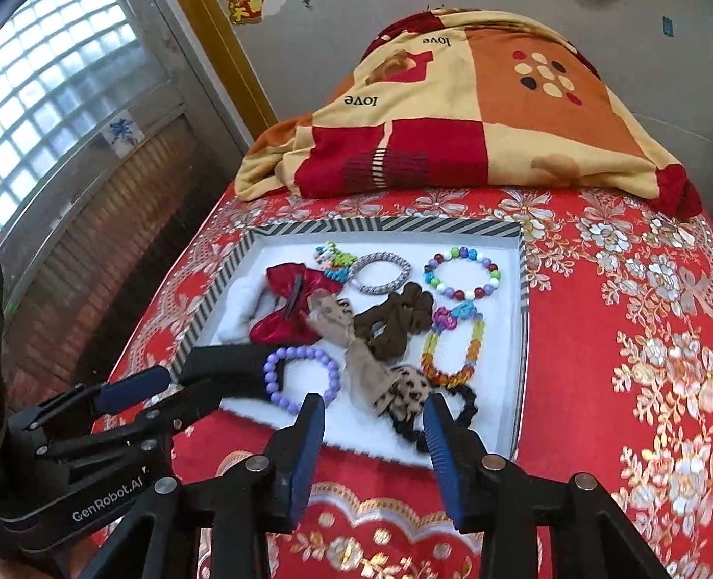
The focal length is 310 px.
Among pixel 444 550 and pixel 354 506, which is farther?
pixel 354 506

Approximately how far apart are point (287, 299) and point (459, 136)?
29.4 centimetres

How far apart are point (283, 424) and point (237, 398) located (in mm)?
61

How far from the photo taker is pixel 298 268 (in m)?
0.338

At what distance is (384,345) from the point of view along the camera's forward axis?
0.249 meters

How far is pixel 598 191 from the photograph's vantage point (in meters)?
0.313

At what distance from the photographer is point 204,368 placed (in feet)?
0.900

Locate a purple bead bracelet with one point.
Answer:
[300,376]

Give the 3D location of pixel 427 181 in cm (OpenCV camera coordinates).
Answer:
(9.0, -14.0, 38.2)

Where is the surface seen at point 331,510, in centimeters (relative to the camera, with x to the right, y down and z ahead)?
(-2.1, 16.5, 19.5)

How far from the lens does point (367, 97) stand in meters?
0.444

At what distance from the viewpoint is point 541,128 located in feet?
1.070

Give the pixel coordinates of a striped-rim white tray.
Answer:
(521, 287)

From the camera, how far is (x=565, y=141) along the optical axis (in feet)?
1.016

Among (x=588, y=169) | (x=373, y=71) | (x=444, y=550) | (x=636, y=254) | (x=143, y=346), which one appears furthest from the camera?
(x=373, y=71)

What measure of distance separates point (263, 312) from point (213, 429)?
0.133m

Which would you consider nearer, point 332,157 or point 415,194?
point 415,194

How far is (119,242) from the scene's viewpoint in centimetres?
48.7
